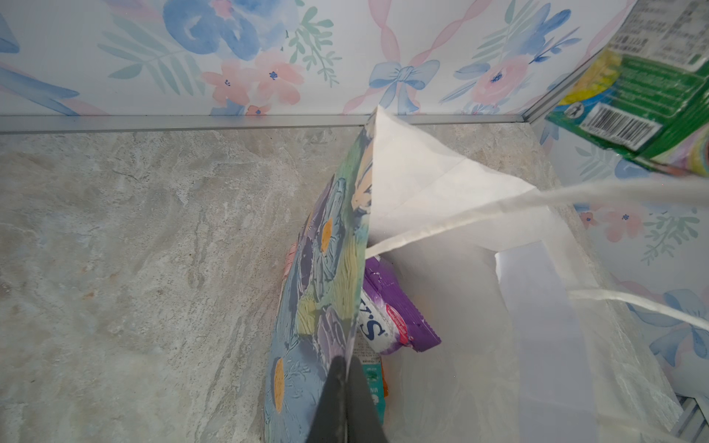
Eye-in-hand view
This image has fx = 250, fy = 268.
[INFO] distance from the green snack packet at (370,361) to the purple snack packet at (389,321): 120 mm
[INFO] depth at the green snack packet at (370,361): 286 mm
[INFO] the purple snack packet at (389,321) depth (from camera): 194 mm
